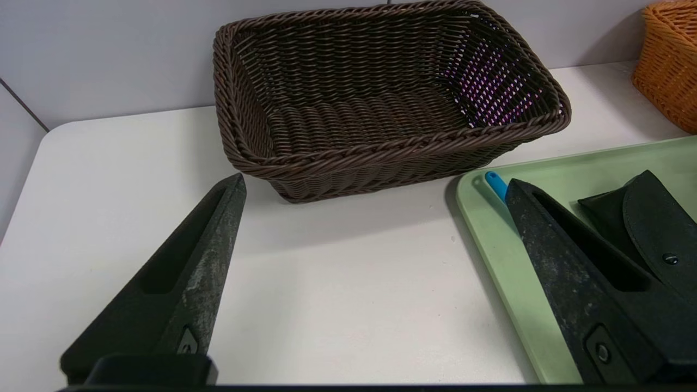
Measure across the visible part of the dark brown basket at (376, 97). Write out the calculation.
Actual span ≈ 29.6 cm
Opposite edges: (218, 119), (544, 68)
Span in the image = √((544 - 218)² + (119 - 68)²) = 330 px
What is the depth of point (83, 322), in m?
0.28
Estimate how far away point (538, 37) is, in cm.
45.4
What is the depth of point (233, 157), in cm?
25.9
